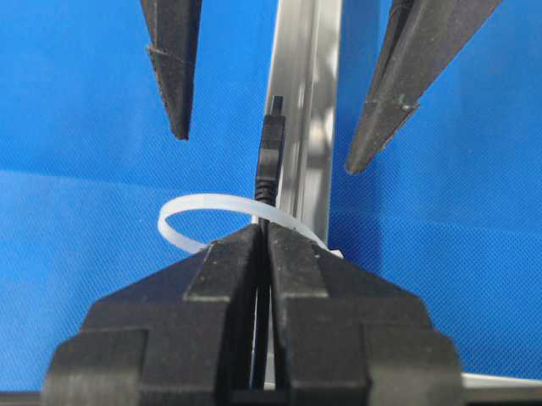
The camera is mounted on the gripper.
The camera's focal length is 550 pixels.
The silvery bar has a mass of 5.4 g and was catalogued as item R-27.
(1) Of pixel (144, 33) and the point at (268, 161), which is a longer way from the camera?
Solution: That would be pixel (144, 33).
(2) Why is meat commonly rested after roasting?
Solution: Resting allows the meat to retain more of its juices when it is carved.
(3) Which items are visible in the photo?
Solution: Dark gripper parts, a slim black object, a curved white strip, a silvery bar and blue material
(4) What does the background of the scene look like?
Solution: The background is a bright blue, finely textured surface.
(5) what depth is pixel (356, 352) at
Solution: Around 7.7 cm.
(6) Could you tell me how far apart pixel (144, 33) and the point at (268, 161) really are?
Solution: Around 16.1 cm, point to point.
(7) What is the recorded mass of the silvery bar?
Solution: 5.4 g
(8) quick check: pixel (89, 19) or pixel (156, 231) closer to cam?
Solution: Pixel (156, 231) is nearer the lens.
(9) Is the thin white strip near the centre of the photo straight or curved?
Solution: The thin white strip is curved.
